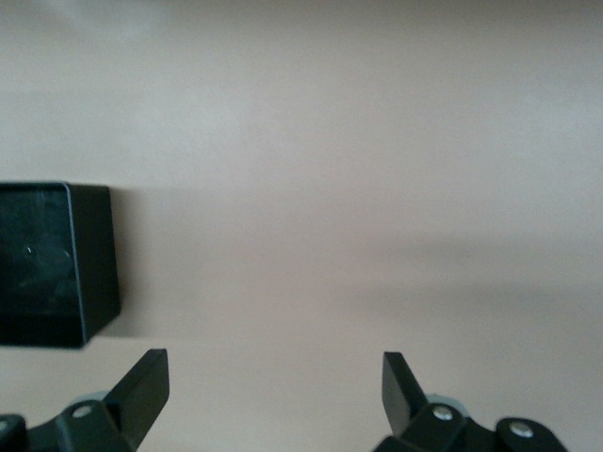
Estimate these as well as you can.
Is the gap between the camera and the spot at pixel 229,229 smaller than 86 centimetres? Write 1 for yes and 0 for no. 1
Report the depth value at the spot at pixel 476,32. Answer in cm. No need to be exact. around 50 centimetres
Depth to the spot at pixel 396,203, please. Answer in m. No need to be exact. around 0.54 metres
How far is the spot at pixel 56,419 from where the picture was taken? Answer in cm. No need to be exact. around 10 centimetres
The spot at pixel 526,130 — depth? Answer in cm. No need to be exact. around 51 centimetres
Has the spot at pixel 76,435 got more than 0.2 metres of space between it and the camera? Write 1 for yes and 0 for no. 0
